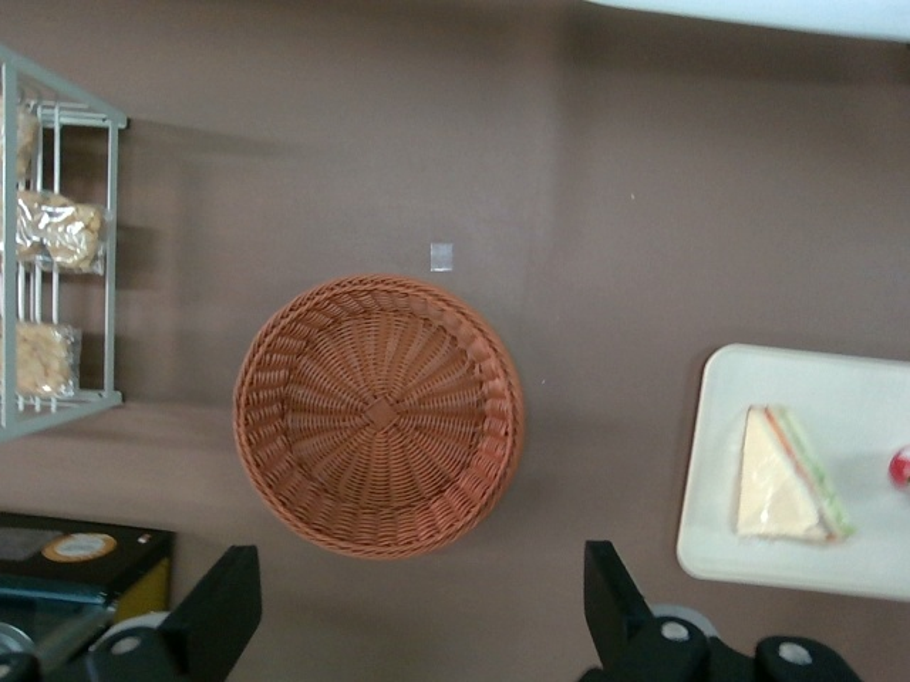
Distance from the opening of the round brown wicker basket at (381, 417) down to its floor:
4.6 centimeters
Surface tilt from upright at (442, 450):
88°
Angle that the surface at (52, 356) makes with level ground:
14°
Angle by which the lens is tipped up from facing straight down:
4°
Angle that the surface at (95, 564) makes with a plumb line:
1°
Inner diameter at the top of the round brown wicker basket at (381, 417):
27.5 centimeters
